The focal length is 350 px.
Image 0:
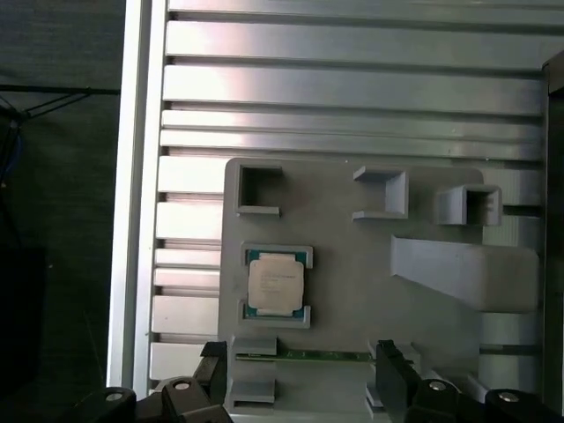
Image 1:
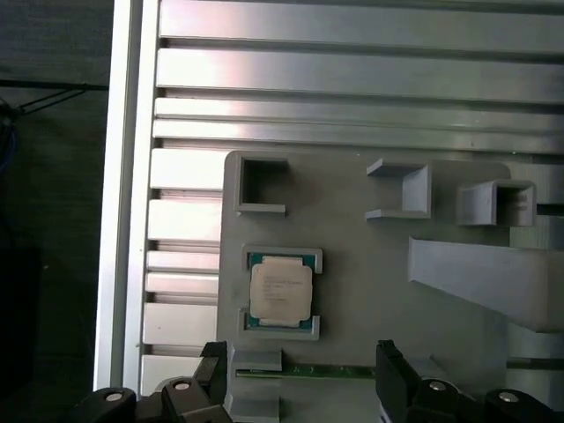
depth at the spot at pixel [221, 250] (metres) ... 0.26
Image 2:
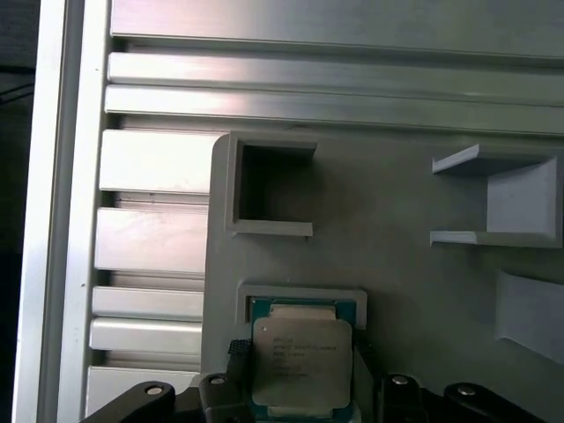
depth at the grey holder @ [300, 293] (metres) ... 0.16
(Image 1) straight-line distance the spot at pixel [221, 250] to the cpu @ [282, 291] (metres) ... 0.06
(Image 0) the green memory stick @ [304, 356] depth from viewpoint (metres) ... 0.27
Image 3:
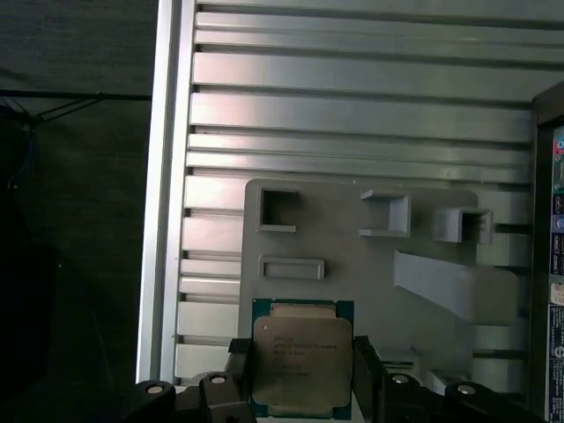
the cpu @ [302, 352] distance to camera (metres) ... 0.15
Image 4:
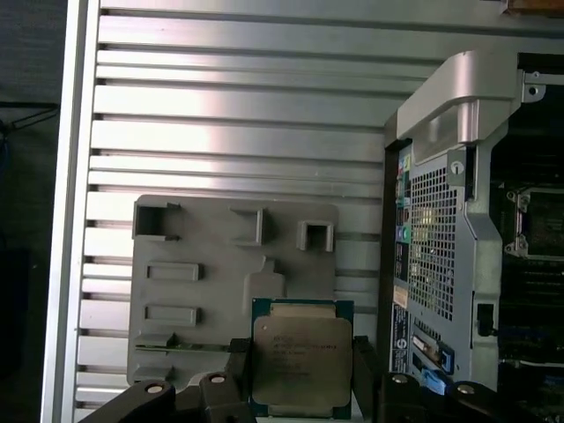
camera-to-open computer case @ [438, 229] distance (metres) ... 0.27
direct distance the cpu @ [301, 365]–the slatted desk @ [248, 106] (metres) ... 0.31
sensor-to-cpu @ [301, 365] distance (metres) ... 0.15
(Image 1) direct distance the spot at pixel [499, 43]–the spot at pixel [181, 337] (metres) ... 0.34
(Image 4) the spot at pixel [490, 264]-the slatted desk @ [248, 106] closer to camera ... spot at pixel [490, 264]
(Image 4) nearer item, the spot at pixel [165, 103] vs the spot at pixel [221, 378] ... spot at pixel [221, 378]
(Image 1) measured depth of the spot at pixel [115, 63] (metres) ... 0.27
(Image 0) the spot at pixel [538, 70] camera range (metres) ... 0.30
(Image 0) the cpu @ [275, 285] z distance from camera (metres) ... 0.28
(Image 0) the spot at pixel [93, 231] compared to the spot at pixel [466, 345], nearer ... spot at pixel [466, 345]
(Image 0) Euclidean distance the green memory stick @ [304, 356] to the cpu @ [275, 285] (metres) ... 0.06
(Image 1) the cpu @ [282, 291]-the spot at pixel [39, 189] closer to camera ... cpu @ [282, 291]
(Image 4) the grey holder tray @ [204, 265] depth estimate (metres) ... 0.38
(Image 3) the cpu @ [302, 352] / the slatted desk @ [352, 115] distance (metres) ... 0.25
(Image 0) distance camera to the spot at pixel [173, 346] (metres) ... 0.30
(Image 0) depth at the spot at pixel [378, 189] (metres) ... 0.29
